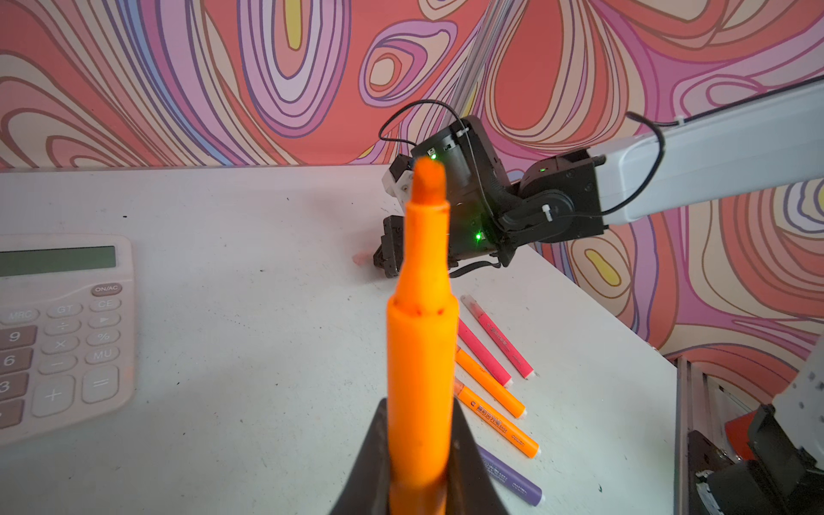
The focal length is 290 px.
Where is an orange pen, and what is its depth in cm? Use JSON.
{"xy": [422, 310], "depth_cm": 5.6}
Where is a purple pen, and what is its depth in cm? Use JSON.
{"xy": [502, 473], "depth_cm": 27.7}
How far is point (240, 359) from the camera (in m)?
0.267
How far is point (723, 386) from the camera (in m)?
0.553
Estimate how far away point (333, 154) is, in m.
0.638
